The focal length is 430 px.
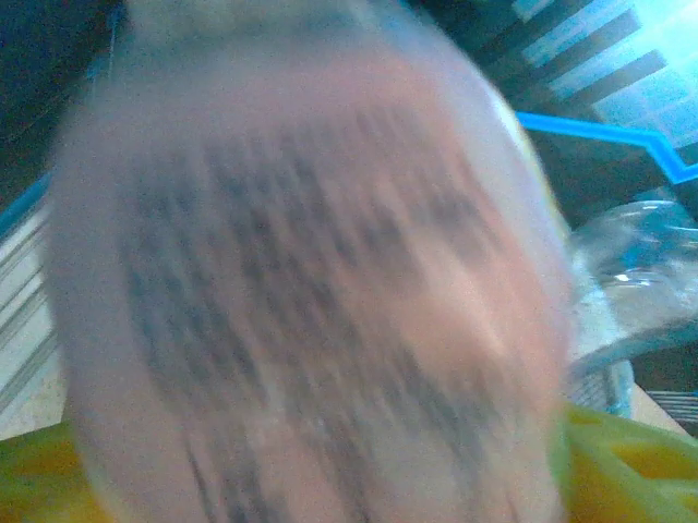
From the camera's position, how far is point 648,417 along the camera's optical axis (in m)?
0.79

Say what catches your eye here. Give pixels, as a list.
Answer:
- bottle [305,283]

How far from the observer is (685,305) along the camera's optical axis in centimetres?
15.9

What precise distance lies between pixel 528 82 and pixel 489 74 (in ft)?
0.13

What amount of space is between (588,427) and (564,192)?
1.649 feet

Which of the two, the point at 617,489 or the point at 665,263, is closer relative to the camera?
the point at 617,489

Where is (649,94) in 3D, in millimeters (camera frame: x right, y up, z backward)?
(275, 152, -383)

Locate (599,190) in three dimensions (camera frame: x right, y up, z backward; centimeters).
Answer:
(29.0, 8.2, -48.8)

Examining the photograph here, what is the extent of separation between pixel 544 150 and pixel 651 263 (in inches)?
13.86

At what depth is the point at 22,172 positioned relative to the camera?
0.33 meters

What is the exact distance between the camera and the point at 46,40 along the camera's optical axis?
23.6 cm

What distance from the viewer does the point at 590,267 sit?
0.552ft

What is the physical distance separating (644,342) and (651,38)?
1.037ft

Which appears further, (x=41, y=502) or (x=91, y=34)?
(x=91, y=34)

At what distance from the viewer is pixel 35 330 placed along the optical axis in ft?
1.12

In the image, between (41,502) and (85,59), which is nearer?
(41,502)

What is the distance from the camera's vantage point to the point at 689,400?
76.0 centimetres

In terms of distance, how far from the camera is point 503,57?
411 mm
